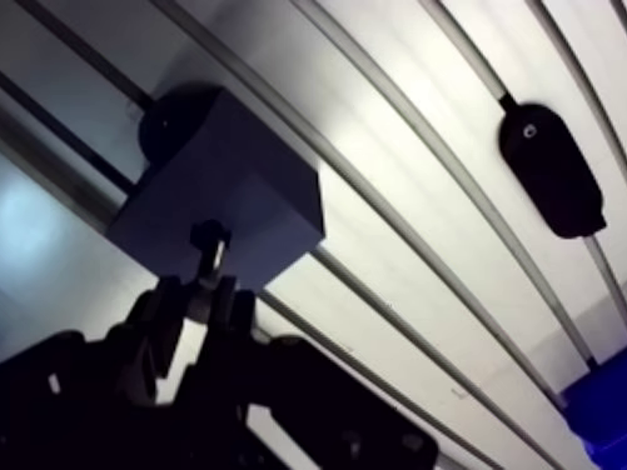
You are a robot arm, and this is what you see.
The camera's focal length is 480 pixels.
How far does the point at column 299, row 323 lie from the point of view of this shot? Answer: It's about 34.3 centimetres away.
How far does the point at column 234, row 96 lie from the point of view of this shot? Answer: It's about 24.7 centimetres away.
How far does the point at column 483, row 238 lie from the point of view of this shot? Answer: It's about 30.4 centimetres away.
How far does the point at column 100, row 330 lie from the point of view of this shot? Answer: It's about 32.1 centimetres away.
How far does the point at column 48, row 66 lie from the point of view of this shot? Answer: It's about 23.2 centimetres away.
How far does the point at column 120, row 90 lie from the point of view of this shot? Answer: It's about 24.5 centimetres away.
